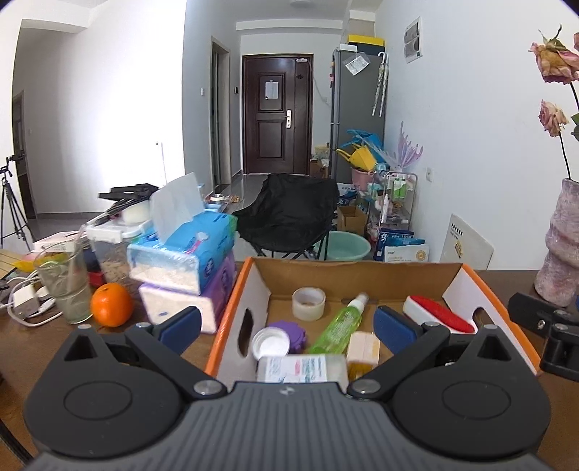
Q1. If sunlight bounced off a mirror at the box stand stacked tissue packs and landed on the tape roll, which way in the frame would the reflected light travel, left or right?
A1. right

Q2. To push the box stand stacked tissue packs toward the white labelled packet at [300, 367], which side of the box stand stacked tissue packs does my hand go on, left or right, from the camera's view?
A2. left

